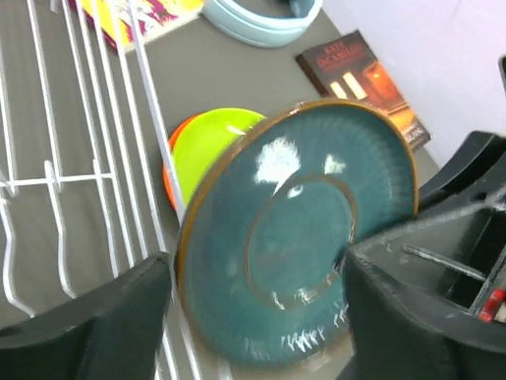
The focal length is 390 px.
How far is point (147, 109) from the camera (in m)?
0.381
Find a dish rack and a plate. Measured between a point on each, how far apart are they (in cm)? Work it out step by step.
Dish rack: at (41, 163), depth ≈ 31.5 cm
Plate: at (318, 178), depth ≈ 19.1 cm
Gap across the image ≈ 20.8 cm
Depth gap = 31.5 - 19.1 = 12.4 cm
Straight-line distance = sqrt(gap across the image^2 + depth gap^2) = sqrt(20.8^2 + 12.4^2) = 24.2 cm
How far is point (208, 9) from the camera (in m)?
0.449
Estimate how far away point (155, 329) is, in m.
0.123
